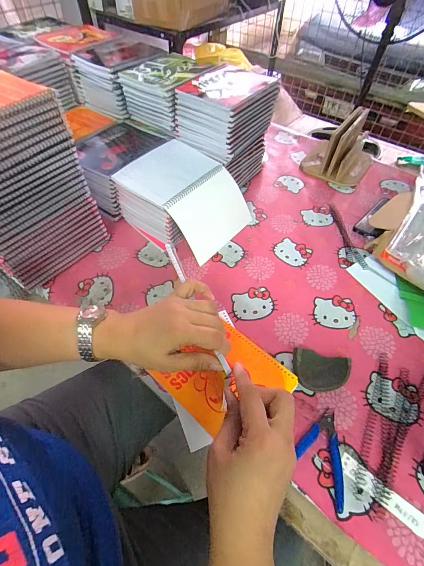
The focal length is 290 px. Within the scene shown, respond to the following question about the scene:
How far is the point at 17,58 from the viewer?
713 mm

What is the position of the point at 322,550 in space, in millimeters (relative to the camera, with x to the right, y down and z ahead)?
(134, 322, 345)

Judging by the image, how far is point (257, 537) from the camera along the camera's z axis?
0.702ft

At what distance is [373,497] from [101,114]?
99.8cm

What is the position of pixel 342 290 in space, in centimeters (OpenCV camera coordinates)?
(26.4, 1.5, 57.7)

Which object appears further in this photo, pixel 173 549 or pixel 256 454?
pixel 173 549

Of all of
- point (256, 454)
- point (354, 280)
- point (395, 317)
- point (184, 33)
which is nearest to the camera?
point (256, 454)

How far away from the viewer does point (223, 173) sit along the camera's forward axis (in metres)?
0.649

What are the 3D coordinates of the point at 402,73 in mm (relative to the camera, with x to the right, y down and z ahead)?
(945, -1038, 1417)

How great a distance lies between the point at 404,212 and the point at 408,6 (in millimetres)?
945

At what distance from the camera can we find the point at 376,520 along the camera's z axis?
36.4 cm

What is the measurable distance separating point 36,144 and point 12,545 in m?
0.487

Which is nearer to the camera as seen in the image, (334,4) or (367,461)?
(367,461)

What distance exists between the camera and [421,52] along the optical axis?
129.7 centimetres

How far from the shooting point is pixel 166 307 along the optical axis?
30.4 cm

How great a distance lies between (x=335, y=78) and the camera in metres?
1.574

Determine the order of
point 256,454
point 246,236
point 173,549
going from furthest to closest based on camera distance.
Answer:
1. point 246,236
2. point 173,549
3. point 256,454

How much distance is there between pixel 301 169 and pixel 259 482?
0.804 metres

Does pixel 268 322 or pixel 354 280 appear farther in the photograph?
pixel 354 280

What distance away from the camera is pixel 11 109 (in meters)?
0.399

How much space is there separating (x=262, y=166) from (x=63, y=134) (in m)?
0.532

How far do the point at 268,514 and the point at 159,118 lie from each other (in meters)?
0.768

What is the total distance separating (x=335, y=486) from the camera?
1.266 feet
